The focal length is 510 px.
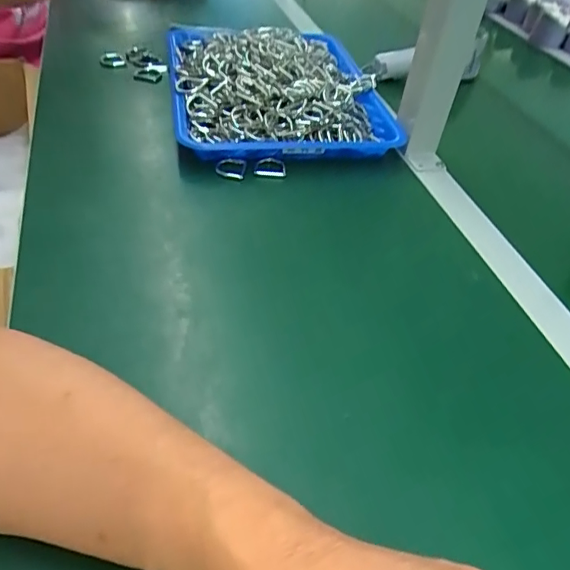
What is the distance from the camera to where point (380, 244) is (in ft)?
1.547

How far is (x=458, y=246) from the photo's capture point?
46.8 cm

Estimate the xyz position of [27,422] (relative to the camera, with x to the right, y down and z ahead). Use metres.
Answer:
(-0.116, 0.062, 0.231)

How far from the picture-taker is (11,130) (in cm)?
75.8

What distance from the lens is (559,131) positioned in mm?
900

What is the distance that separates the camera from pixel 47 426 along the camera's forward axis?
0.756ft

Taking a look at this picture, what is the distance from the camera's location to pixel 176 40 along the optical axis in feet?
2.184

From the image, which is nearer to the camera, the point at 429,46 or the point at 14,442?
the point at 14,442

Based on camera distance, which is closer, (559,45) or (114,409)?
(114,409)

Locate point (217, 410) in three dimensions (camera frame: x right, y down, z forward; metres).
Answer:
(-0.045, 0.083, 0.338)

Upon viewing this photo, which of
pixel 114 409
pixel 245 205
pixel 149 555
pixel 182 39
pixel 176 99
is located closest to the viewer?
pixel 149 555

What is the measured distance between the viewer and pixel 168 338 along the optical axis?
0.375m

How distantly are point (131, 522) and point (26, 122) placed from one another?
68.1 cm

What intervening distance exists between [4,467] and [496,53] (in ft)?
3.704

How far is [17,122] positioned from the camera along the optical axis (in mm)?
742

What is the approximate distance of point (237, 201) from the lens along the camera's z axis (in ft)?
1.614

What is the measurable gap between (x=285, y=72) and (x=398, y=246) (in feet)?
0.851

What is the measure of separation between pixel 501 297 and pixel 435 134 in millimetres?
218

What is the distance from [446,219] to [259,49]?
300mm

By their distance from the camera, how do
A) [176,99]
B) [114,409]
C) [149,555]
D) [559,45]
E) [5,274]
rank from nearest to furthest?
1. [149,555]
2. [114,409]
3. [5,274]
4. [176,99]
5. [559,45]

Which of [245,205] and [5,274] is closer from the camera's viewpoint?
[5,274]

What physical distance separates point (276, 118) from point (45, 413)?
1.349ft

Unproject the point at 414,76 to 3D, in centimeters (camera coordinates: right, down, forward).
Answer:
(13.4, -21.6, 52.9)
